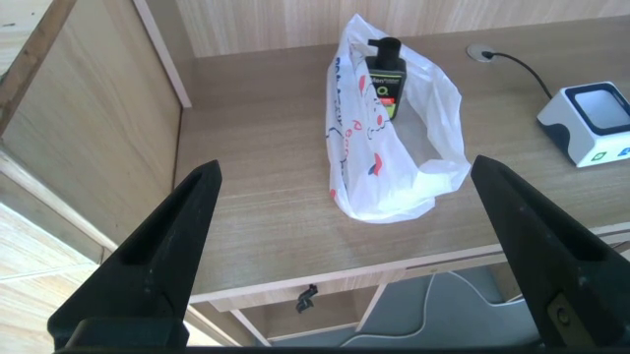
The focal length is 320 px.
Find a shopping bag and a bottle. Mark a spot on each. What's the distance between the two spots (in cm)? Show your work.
Shopping bag: pixel (394, 147), depth ≈ 33.2 cm
Bottle: pixel (384, 77), depth ≈ 45.5 cm
Difference across the image ≈ 11.3 cm
Depth difference = 45.5 - 33.2 = 12.3 cm
Distance = √(difference across the image² + depth difference²) = √(11.3² + 12.3²) = 16.7 cm
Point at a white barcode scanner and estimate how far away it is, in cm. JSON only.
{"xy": [590, 123], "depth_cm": 45.0}
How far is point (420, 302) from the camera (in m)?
1.027
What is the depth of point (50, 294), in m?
0.323
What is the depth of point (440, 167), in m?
0.347
